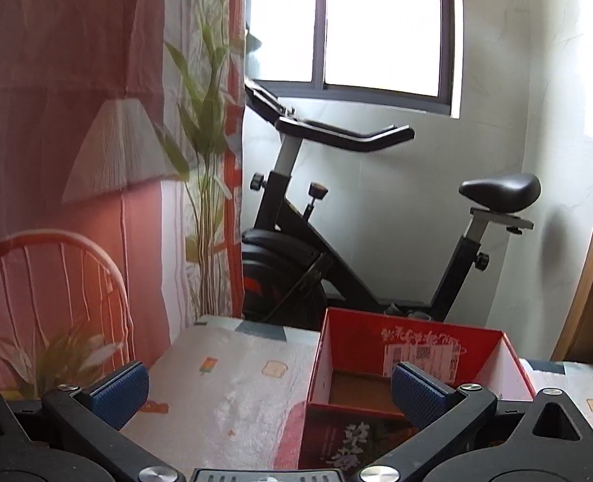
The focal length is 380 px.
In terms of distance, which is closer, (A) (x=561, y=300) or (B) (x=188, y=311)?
(B) (x=188, y=311)

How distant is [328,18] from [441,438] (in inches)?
60.72

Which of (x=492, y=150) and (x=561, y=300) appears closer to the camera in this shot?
(x=561, y=300)

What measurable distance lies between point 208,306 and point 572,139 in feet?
3.503

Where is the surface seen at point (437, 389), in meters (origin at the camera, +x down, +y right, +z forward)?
(0.046, 0.045, 0.107)

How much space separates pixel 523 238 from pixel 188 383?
113.9 centimetres

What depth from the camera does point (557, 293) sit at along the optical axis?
0.840m

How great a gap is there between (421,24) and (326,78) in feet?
1.496

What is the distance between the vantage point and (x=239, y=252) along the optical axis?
3.268 ft

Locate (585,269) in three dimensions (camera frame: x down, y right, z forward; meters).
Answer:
(0.048, 0.693, 0.703)

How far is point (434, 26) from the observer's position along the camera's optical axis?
123.8 centimetres

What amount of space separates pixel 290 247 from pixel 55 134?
0.825 metres

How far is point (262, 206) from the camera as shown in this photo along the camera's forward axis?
3.616 feet

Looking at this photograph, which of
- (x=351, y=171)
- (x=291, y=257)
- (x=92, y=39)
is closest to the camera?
(x=92, y=39)

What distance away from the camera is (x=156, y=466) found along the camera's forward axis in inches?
2.28

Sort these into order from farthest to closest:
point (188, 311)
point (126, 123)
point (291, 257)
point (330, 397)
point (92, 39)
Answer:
1. point (291, 257)
2. point (188, 311)
3. point (330, 397)
4. point (126, 123)
5. point (92, 39)

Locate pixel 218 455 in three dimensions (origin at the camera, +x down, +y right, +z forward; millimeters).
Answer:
(283, -100, 435)

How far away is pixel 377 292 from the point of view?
141.6 cm

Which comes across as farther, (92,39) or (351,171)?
(351,171)

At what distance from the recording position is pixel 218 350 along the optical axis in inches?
26.46

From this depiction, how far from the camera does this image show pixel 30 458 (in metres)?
0.050

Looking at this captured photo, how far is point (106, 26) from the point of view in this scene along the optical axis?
361 mm

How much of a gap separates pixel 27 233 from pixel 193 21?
1.558 feet
